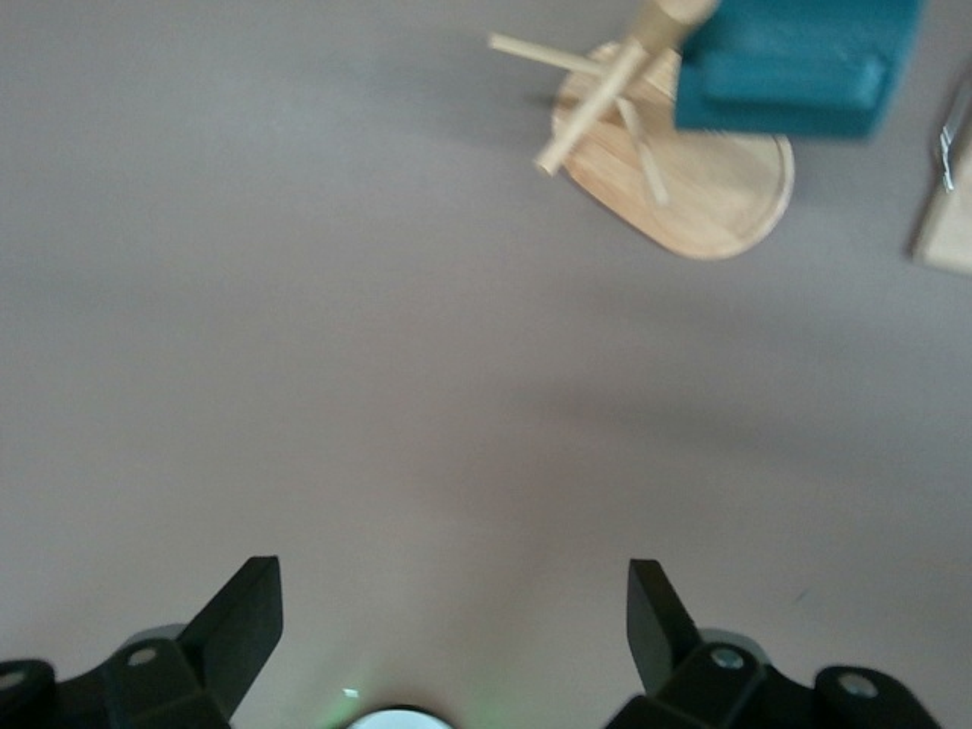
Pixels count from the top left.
Q: I need to center on the cup near (798, 61). Shift left or right?
A: Right
Q: How far must the jaws travel forward to reach the level of the cup near (798, 61) in mm? A rough figure will do.
A: 115mm
Q: On the wrist camera, does the arm need to shift up or down to be pointed dead at the cup near (798, 61)?
A: Up
